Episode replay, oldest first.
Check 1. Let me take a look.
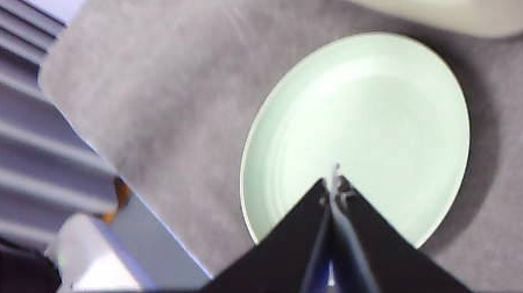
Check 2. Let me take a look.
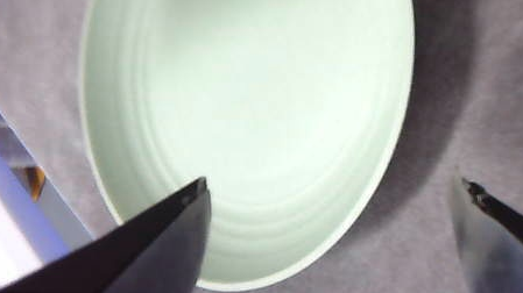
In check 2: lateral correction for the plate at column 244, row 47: left
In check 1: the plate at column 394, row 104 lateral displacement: 4.9 cm right
